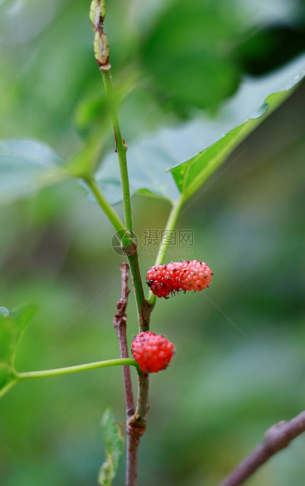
How wide does the round red berry located at (152, 351) measure?
Answer: 0.012 m
Can I get the width of the yellow-green bud at top located at (101, 50)?
Answer: 0.004 m
To pick up the dark stem segment located at (123, 338), how wide is it across?
Answer: 0.003 m
Any idea how wide the red berry cluster located at (179, 277) is?
Answer: 0.009 m
